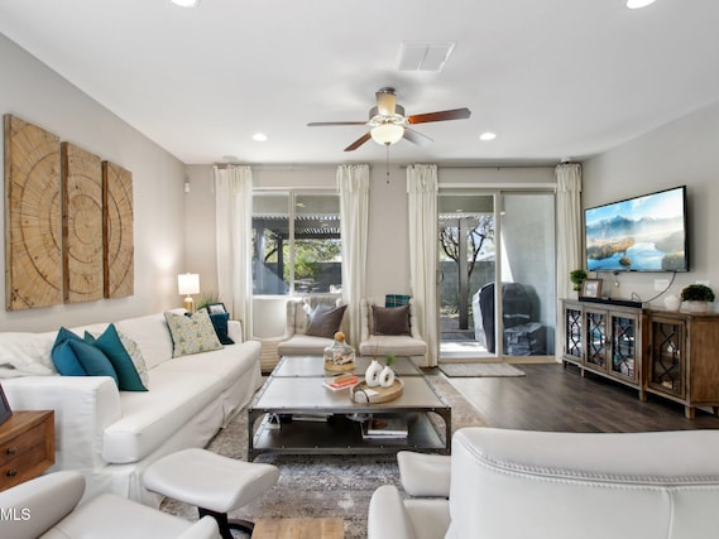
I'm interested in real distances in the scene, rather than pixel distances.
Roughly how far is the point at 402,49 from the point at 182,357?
114 inches

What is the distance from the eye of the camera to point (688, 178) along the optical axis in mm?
3614

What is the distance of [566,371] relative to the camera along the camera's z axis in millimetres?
4727

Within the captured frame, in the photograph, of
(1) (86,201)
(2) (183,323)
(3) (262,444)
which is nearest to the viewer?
(3) (262,444)

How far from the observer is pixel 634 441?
0.58m

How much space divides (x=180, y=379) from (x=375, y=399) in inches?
53.9

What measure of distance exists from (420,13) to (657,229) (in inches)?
125

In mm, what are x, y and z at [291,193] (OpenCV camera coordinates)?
(-909, -1000, 5071)

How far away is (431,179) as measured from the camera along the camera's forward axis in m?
4.98

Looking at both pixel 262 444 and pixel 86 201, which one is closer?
pixel 262 444

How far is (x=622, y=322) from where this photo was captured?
3960 millimetres

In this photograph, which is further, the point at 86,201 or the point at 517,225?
the point at 517,225

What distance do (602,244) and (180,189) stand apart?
505 cm

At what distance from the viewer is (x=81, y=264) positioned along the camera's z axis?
2.78m

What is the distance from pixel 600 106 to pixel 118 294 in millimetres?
4425

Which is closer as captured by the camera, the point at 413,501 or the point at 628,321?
the point at 413,501

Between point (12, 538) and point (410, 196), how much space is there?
461cm

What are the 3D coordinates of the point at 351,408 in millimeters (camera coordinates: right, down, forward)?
(-48, 808, 2250)

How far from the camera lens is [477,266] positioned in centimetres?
524

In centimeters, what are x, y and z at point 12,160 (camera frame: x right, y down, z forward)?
(-204, -64, 218)

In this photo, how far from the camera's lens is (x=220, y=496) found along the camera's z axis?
135 cm

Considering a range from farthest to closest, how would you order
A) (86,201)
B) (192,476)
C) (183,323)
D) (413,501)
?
(183,323) → (86,201) → (192,476) → (413,501)

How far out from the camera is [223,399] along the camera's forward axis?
9.49ft
